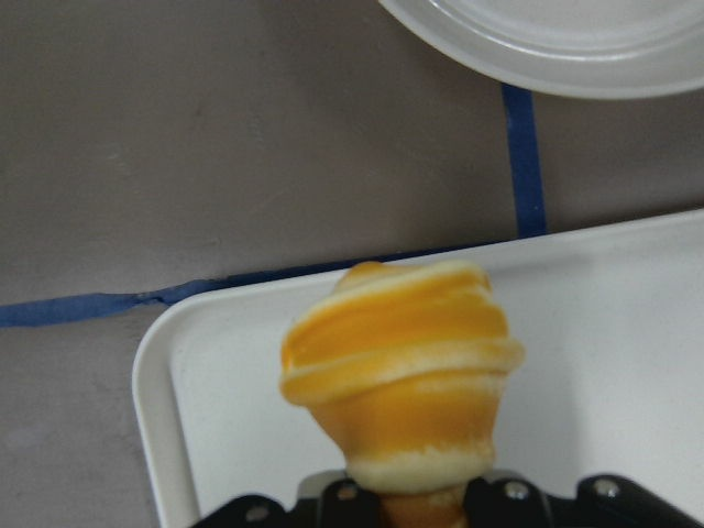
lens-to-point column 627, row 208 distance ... 7.1 inches
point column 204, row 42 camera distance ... 7.3 inches
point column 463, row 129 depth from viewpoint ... 7.1 inches
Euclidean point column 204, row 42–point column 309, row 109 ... 1.8 inches
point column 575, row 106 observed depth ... 7.0 inches
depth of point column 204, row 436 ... 7.7 inches
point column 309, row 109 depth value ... 7.3 inches
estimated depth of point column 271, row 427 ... 7.6 inches
